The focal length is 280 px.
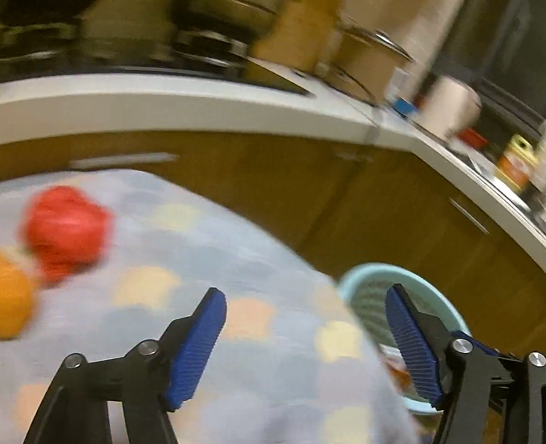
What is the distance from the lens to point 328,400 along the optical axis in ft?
0.64

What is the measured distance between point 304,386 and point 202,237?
175 millimetres

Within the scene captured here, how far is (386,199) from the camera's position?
0.84 meters

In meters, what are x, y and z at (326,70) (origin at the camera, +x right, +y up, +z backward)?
(0.169, 0.515, -0.841)

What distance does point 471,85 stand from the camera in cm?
97.9

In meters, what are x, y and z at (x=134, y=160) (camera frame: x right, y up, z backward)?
(-0.188, 0.081, -0.338)

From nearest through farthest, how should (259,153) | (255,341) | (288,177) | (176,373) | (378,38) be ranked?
(176,373) < (255,341) < (259,153) < (288,177) < (378,38)

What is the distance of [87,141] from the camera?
0.28 meters

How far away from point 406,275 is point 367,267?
88mm

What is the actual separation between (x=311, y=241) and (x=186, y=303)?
601mm

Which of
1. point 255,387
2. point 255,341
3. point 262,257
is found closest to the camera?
point 255,387

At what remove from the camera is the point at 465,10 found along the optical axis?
91.9cm

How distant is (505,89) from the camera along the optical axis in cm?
85.5

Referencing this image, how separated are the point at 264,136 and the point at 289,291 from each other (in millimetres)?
277

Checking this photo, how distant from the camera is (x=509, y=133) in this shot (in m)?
0.88

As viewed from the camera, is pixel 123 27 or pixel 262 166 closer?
pixel 262 166

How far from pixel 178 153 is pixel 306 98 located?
28.7cm

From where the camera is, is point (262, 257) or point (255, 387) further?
point (262, 257)

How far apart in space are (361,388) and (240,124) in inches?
14.54

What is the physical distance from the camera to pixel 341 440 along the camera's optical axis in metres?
0.17

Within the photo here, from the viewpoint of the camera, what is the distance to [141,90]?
0.28m

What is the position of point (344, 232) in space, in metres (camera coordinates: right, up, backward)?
(0.232, -0.033, -0.887)

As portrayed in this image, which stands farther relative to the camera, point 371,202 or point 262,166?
point 371,202
